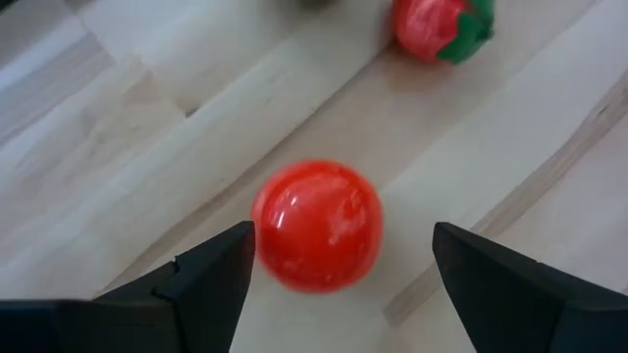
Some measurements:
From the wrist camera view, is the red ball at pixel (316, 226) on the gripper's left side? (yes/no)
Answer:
Yes.
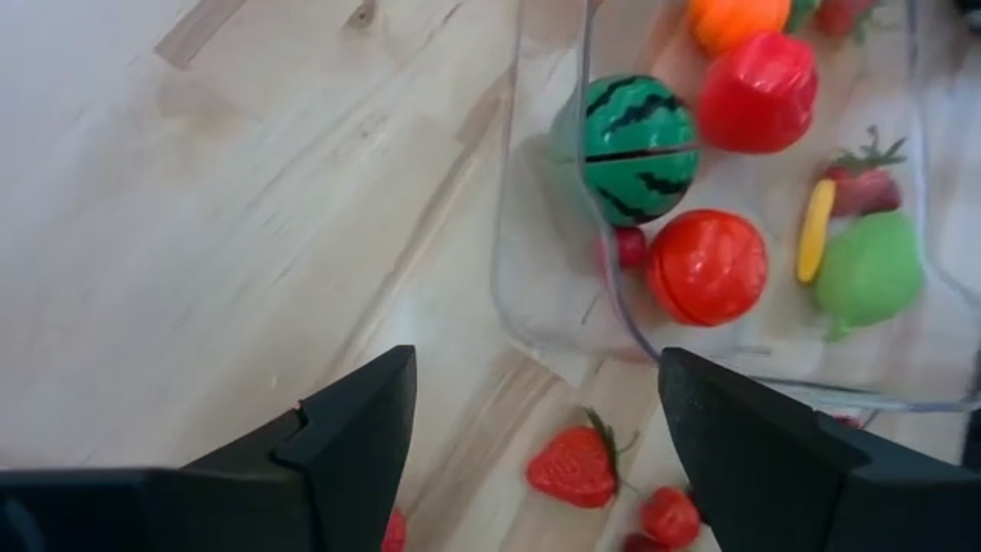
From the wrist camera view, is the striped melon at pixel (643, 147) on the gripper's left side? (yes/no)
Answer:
No.
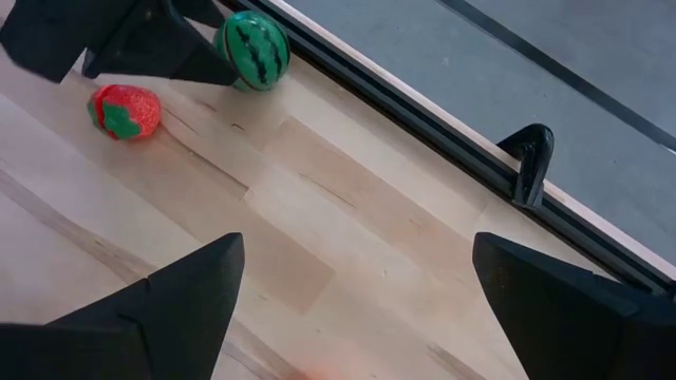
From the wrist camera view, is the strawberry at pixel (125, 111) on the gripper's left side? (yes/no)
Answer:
Yes.
